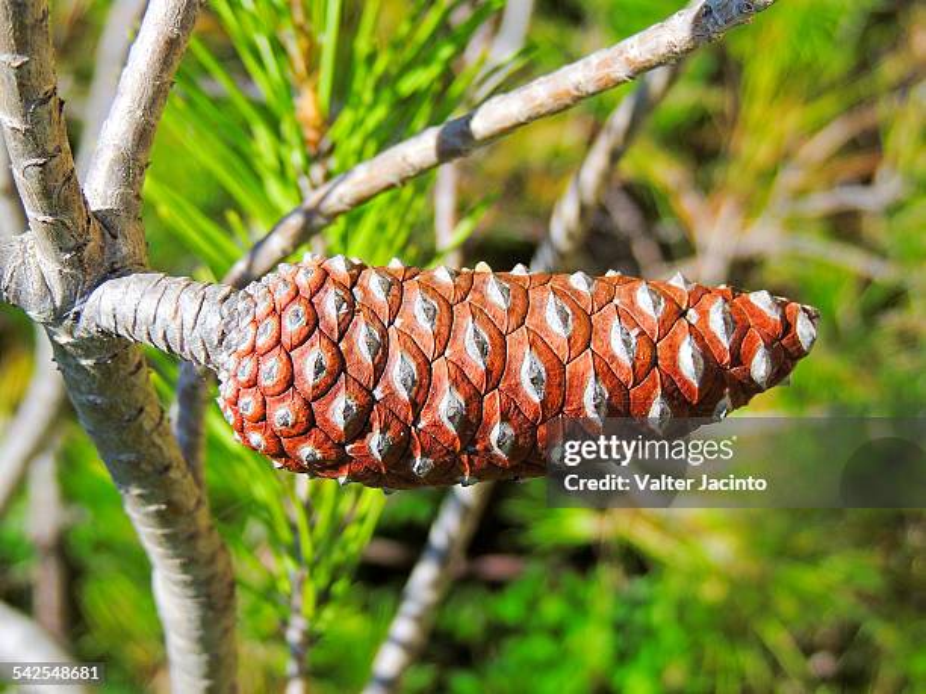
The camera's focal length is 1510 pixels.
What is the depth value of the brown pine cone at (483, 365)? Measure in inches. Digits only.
9.7
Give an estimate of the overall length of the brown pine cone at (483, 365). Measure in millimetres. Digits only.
98
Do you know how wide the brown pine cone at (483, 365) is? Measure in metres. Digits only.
0.034
